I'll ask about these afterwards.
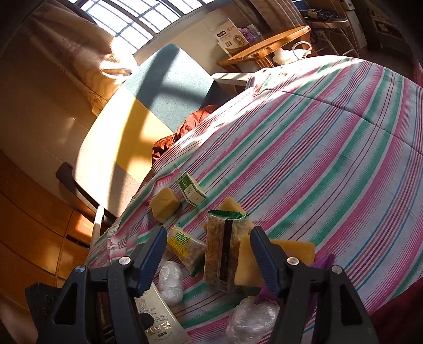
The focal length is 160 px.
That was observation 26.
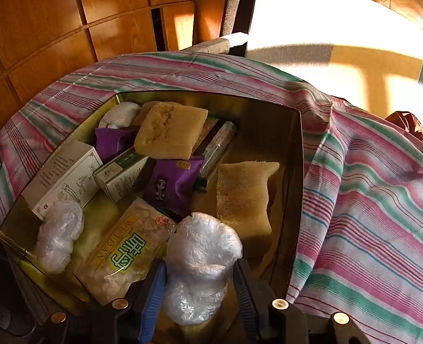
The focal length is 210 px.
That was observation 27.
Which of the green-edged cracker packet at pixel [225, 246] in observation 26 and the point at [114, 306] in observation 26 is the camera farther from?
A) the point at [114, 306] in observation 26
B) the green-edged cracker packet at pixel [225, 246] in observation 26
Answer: B
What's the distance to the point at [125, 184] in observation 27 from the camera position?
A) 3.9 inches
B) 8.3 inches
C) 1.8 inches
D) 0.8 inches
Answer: B
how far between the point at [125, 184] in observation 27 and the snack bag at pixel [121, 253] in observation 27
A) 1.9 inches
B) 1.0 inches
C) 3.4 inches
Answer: C
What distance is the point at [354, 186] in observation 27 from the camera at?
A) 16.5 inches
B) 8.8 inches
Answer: B
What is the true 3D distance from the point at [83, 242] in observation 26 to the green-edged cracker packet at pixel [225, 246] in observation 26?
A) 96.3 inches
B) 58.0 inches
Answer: B
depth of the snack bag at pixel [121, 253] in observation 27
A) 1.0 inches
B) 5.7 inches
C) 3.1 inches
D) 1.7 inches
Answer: B
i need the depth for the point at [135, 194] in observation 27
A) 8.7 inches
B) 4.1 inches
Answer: A
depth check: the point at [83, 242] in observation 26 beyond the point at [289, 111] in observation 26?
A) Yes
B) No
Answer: A
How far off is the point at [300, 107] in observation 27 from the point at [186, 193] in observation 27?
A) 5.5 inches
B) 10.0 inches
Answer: B
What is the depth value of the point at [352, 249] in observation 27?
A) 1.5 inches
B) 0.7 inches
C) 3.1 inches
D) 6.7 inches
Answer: D
